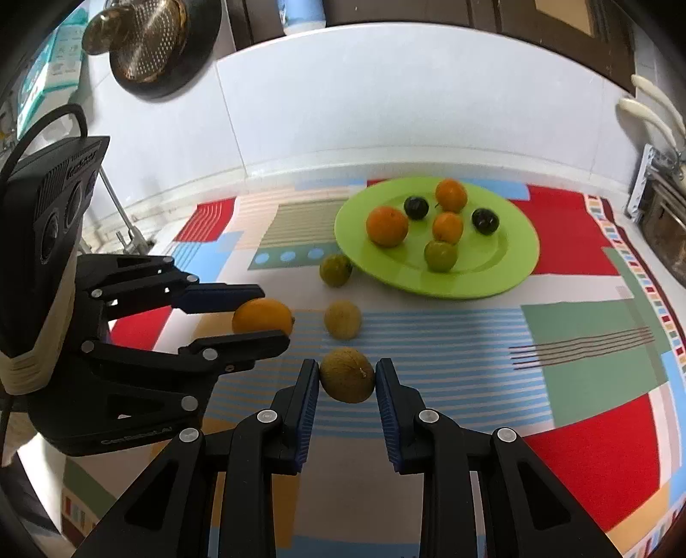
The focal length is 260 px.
| the spot at (x=358, y=342) z-depth (cm) | 19.3 |
| the spot at (x=308, y=420) z-depth (cm) | 8.2 |
| the spot at (x=428, y=206) z-depth (cm) | 27.5 |
| the spot at (x=476, y=387) z-depth (cm) | 15.5 |
